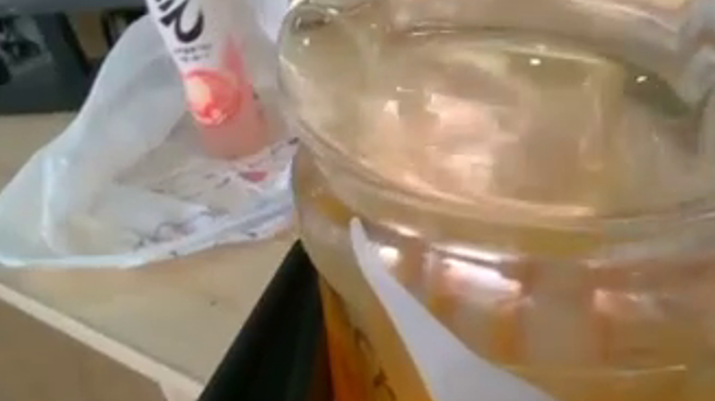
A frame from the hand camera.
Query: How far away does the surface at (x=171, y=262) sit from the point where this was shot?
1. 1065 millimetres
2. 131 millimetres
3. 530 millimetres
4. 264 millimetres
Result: 3
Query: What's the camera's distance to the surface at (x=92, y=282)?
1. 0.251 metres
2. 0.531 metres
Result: 2
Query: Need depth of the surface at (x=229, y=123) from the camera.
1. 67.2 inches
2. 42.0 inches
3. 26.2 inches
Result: 3
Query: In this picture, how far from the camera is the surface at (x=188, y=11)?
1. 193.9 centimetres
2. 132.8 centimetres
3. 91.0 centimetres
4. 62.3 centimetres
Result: 4
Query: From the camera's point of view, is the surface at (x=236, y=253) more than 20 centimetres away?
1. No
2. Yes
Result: 2
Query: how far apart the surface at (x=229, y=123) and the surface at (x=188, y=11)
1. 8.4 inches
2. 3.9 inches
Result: 2
